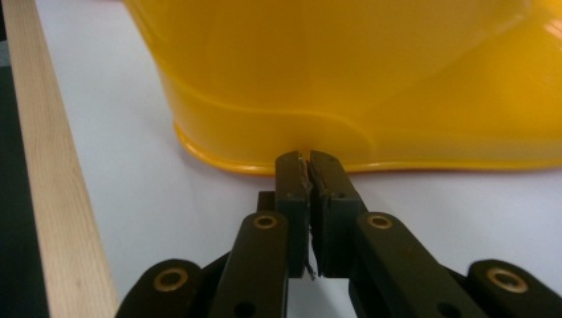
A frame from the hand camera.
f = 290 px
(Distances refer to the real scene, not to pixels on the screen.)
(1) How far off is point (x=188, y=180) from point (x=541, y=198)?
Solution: 154 mm.
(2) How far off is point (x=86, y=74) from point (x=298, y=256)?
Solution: 177 mm.
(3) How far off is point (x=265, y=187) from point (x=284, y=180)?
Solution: 35 mm.
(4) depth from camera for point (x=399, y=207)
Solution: 107 mm.
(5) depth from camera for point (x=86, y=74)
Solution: 176 mm.
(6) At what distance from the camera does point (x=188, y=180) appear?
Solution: 131 mm.
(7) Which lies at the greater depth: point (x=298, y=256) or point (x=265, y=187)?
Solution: Point (x=265, y=187).
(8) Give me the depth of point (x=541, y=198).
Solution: 122 mm.
